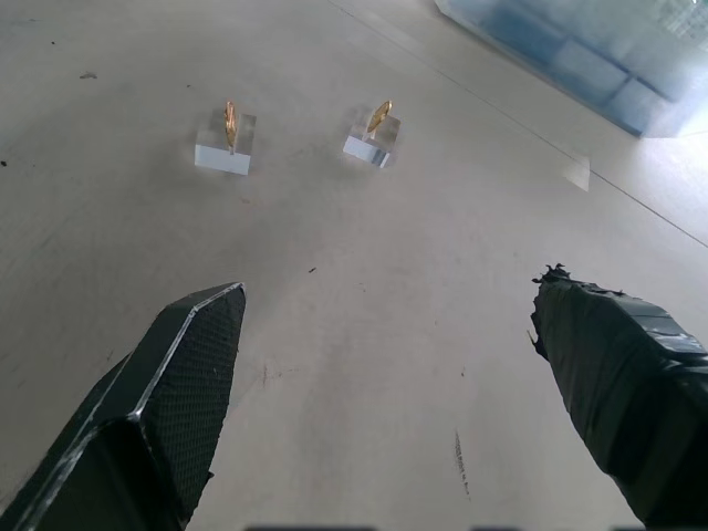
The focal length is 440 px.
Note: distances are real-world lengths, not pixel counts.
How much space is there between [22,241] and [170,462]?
157mm

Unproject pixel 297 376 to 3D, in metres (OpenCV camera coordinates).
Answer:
(-0.021, 0.050, 0.178)

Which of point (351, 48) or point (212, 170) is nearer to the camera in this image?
point (212, 170)

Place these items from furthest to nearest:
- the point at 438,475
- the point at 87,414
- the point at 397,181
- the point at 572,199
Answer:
the point at 572,199 > the point at 397,181 > the point at 438,475 > the point at 87,414

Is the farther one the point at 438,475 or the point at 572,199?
the point at 572,199

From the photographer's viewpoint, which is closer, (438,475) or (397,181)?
(438,475)

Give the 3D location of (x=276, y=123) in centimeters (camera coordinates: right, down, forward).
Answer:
(-4.4, -7.9, 26.2)

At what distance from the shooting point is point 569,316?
87mm

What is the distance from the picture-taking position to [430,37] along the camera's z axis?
405mm

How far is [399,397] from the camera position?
0.186m

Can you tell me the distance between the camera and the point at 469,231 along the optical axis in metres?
0.271

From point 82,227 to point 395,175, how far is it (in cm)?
17.3

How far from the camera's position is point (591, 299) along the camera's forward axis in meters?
0.081

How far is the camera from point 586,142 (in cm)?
39.9

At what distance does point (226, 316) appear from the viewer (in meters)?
0.091

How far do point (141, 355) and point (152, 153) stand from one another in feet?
0.591

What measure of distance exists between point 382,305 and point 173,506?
0.509ft

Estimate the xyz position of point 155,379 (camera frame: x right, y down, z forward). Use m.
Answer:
(-0.028, 0.018, 0.062)

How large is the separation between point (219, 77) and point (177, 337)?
238mm

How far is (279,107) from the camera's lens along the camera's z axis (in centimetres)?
27.1

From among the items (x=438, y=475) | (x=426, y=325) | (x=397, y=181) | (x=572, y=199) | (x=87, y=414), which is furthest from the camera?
(x=572, y=199)

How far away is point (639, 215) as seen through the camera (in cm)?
36.4

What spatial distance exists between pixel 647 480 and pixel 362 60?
0.335 metres
